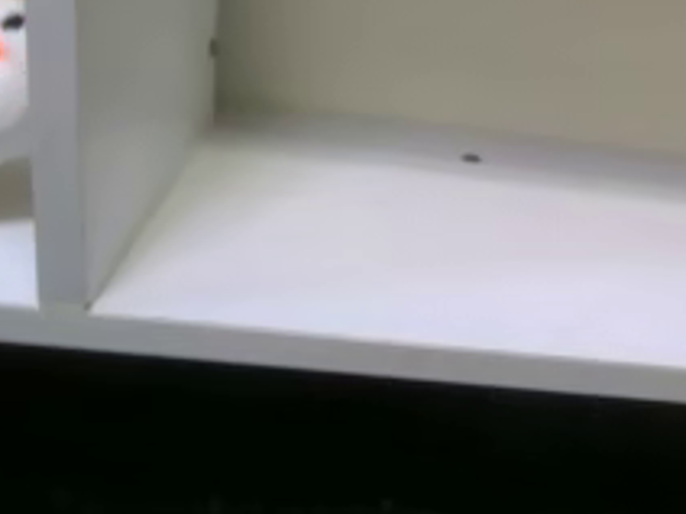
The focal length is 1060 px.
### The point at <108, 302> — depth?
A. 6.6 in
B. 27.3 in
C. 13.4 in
C.

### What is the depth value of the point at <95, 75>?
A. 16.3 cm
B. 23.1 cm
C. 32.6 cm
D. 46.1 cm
C.

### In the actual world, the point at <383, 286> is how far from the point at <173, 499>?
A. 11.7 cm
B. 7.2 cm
A.

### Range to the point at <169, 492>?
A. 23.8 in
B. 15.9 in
B.

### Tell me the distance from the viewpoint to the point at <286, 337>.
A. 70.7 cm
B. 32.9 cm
B.

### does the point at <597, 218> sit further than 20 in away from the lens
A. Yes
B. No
B.

